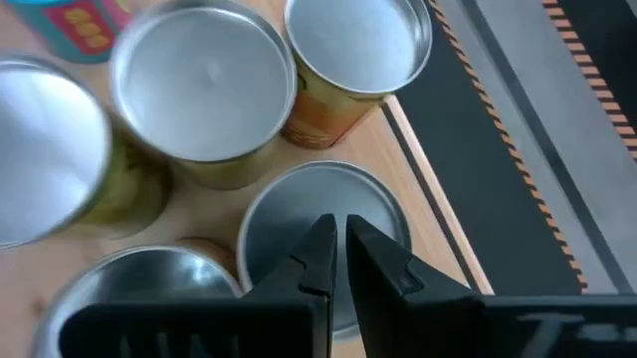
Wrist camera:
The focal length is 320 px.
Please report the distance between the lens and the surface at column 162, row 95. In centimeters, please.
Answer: 11.8 cm.
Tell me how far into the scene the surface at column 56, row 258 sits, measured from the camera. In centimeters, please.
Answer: 22.5 cm.
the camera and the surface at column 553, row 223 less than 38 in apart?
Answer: No.
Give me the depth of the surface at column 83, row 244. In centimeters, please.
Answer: 23.0 cm.
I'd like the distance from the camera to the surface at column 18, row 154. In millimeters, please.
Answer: 108 mm.
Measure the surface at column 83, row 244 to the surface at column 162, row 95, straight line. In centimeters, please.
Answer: 17.5 cm.
